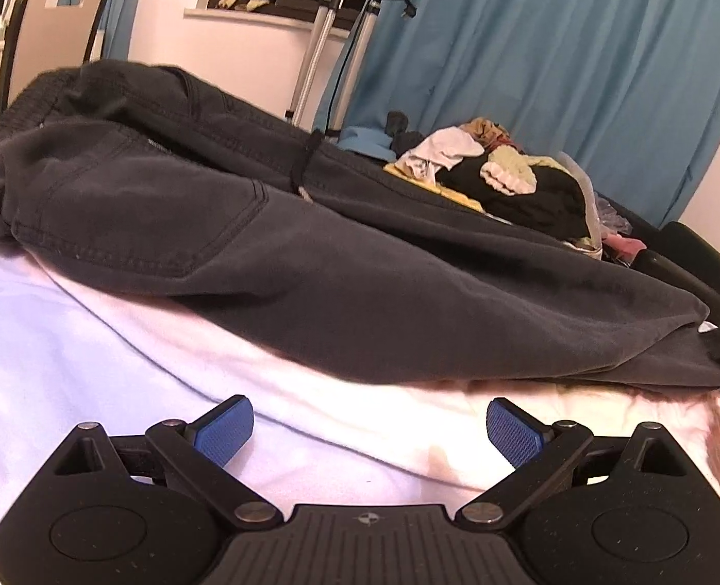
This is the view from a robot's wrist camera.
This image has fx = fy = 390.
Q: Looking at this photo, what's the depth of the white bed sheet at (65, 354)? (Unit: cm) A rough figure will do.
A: 16
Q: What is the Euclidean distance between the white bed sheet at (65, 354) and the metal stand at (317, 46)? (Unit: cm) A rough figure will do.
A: 110
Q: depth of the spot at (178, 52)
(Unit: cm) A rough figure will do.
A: 126
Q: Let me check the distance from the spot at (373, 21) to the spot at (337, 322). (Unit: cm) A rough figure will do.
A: 107
